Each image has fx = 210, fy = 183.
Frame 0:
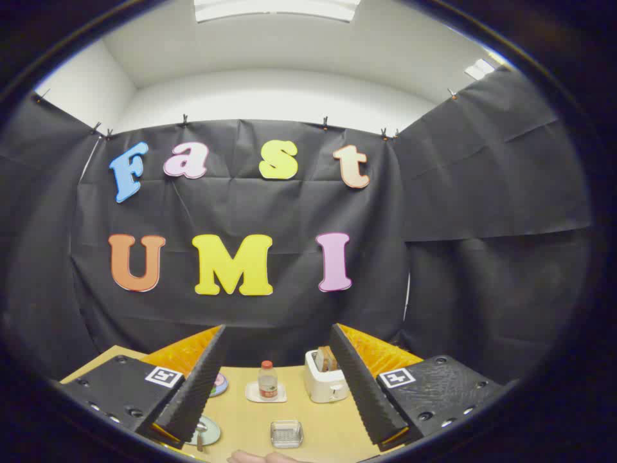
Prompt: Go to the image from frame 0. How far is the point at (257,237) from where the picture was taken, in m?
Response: 0.88 metres

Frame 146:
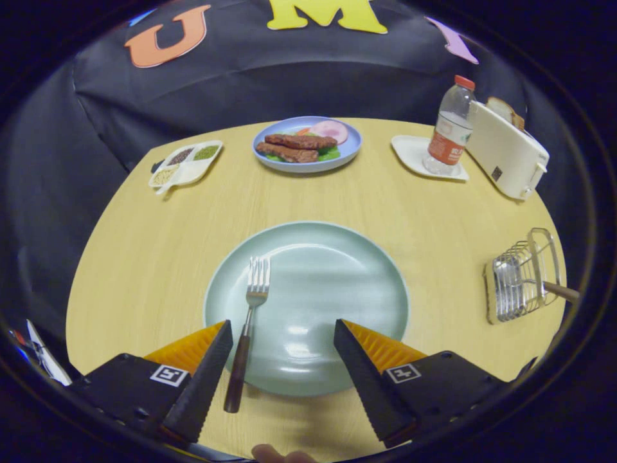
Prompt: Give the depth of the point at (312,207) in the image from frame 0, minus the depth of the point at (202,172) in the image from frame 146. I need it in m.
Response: 0.62 metres

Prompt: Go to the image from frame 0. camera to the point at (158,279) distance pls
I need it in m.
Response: 0.72 metres

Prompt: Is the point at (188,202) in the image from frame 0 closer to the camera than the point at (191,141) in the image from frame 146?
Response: no

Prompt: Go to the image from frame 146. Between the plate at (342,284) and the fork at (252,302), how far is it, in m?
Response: 0.10 metres

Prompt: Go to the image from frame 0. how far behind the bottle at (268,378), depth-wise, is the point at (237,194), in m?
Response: 0.46 metres

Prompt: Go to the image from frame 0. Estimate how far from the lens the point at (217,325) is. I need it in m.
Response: 0.75 metres

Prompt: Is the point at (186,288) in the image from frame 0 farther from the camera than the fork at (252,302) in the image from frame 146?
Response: yes

